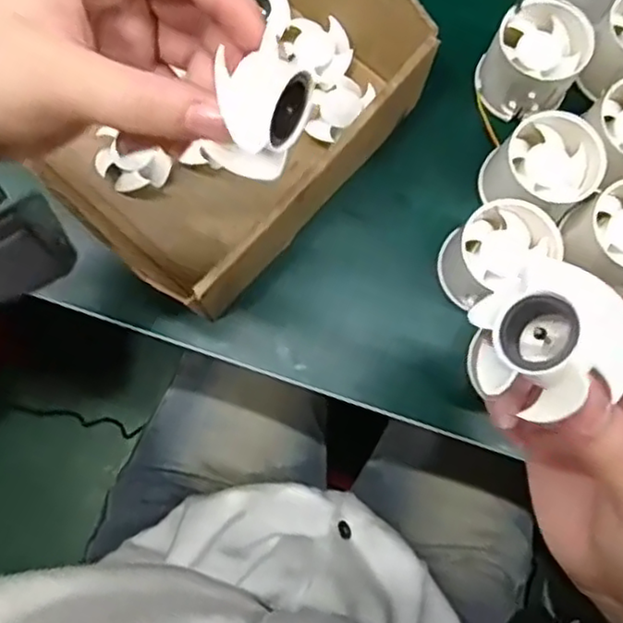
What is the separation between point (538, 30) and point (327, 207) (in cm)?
15.8

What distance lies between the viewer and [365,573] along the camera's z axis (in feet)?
1.52

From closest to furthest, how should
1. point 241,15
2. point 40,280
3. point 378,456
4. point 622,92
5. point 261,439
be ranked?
point 241,15, point 40,280, point 622,92, point 261,439, point 378,456

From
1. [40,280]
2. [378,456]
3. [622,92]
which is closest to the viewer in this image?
[40,280]

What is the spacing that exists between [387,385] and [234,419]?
0.701 feet

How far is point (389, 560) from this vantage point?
0.48 m

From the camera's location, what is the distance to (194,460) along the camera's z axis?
0.55 meters

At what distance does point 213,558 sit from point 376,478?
0.633 ft

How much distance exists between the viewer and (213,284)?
12.11 inches

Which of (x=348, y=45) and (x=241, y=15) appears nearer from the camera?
(x=241, y=15)

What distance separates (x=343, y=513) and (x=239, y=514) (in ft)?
0.25

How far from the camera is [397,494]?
582 mm

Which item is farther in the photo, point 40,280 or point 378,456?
point 378,456

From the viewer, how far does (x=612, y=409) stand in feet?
0.61

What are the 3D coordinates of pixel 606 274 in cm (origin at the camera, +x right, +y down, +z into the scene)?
(16.5, -2.1, 36.6)

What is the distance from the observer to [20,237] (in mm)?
209

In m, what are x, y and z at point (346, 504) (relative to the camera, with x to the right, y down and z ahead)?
(0.026, 0.141, 0.499)

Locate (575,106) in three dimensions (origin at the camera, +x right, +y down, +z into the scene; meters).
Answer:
(0.159, -0.124, 0.387)

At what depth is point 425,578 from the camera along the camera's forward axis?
18.48 inches

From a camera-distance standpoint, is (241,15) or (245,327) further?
(245,327)

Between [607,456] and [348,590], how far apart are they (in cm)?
30.3

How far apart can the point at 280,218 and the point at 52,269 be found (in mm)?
123

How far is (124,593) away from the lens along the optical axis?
312 mm
